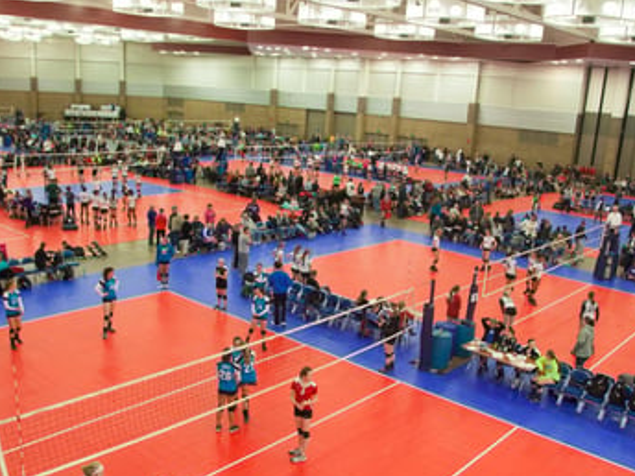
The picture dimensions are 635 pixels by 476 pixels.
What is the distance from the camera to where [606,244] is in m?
24.3

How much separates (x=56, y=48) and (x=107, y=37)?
18267mm

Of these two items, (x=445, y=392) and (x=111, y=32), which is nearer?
(x=445, y=392)

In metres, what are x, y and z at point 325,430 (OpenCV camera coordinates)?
(0.16, 3.73, 12.30)

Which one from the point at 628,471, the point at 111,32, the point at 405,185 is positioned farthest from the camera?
the point at 111,32

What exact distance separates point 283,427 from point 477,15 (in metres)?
18.0

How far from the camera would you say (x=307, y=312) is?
60.2 ft

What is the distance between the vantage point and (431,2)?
75.5ft

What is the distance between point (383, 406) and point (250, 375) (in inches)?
127

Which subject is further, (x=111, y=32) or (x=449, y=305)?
(x=111, y=32)

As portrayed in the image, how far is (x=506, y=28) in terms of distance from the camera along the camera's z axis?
87.6ft

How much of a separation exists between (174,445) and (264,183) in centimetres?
2502

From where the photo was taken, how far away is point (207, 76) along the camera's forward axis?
250 ft

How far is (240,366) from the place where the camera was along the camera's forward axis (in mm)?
11772

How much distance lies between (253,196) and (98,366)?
20.6 m

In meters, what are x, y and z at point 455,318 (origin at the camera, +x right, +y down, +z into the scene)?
(3.68, 2.16, 17.11)

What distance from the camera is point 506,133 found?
54166 millimetres

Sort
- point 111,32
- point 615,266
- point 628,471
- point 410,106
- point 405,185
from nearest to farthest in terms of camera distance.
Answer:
1. point 628,471
2. point 615,266
3. point 405,185
4. point 111,32
5. point 410,106

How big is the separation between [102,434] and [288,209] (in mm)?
19392

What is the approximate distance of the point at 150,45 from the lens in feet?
239

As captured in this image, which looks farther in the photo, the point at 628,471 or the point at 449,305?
the point at 449,305

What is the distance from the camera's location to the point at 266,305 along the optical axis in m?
15.9

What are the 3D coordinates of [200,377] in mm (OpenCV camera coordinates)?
(-2655, 3171, 14491)
